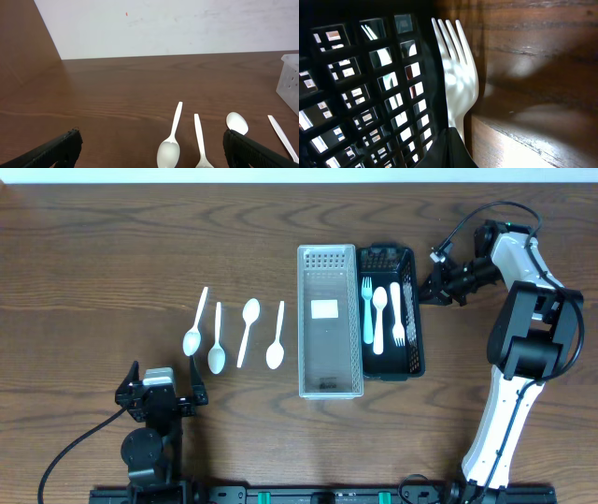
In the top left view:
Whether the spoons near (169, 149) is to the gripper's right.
yes
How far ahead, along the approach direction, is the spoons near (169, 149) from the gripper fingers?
Estimated 11.4 centimetres.
